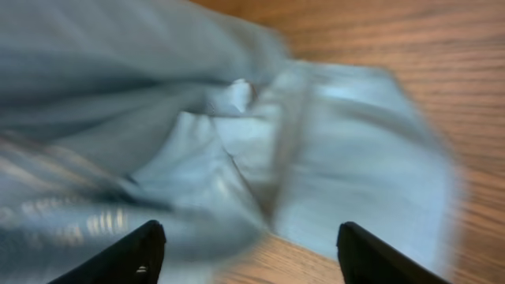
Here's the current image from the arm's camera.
how far forward must the claw go to be level with the cloth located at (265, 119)
In m, please. A rough figure will do. Digits only.
=> 0.19
am I lined up on the cloth to within 0.04 m
Return a boolean.
=> True
